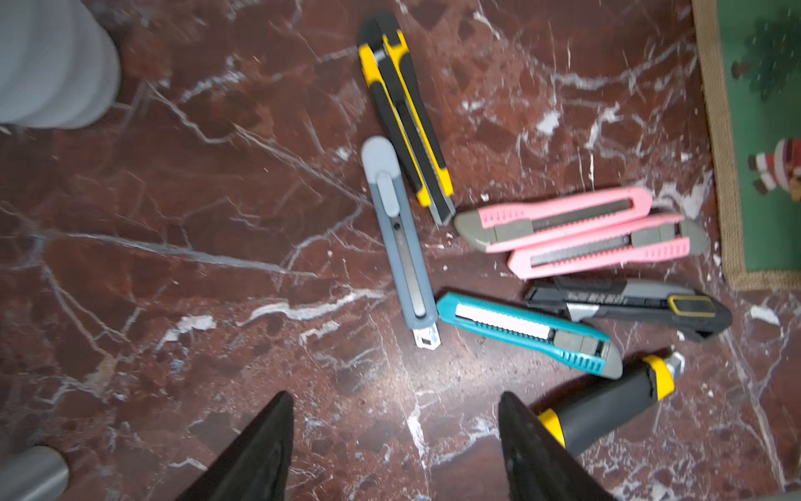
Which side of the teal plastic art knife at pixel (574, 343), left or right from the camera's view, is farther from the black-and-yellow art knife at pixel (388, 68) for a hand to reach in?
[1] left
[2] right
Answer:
2
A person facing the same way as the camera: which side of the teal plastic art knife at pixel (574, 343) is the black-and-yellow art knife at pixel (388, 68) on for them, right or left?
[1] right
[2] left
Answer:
2
